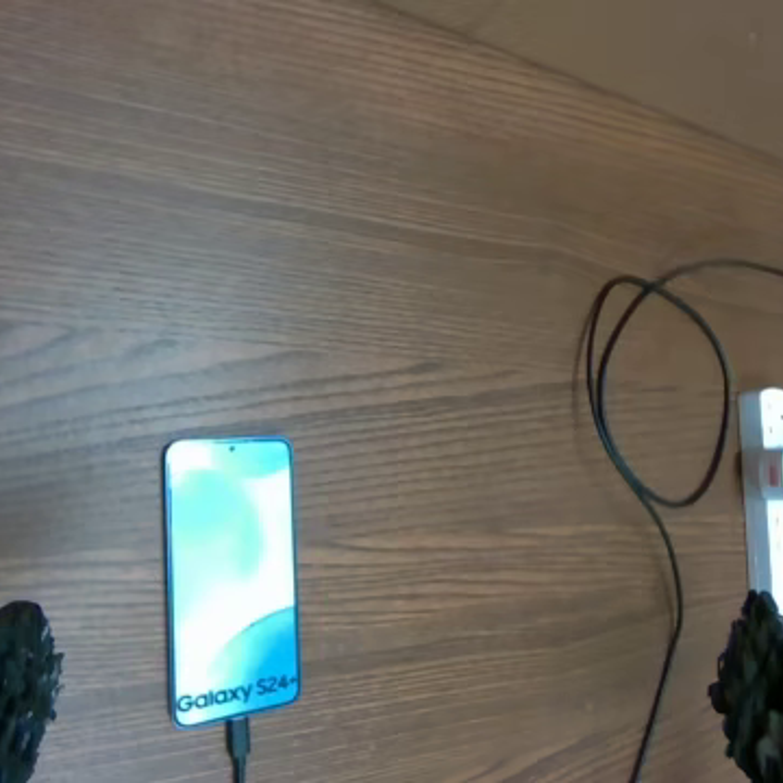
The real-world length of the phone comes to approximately 15.7 centimeters.
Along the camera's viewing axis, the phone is 41.0 centimeters out.
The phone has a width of 7.4 centimeters.
